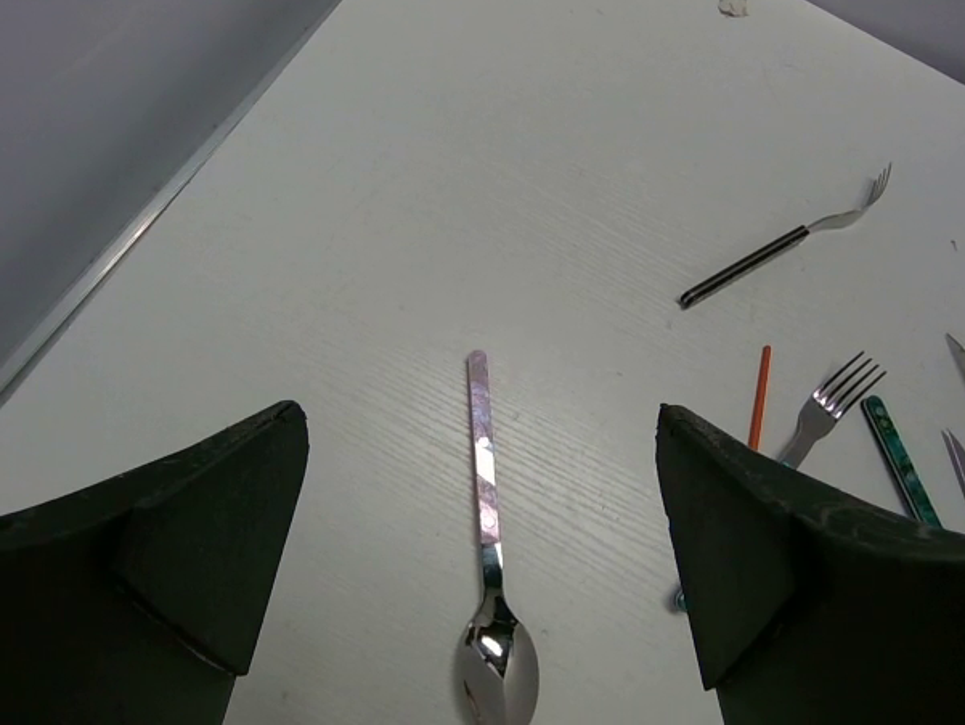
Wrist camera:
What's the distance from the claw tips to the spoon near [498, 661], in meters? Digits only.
0.219
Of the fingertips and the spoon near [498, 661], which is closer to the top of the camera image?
the fingertips
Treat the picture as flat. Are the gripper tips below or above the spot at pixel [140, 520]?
above
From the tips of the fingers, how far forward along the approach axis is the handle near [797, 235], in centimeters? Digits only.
26.9
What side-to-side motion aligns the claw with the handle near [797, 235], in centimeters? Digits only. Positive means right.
21.7
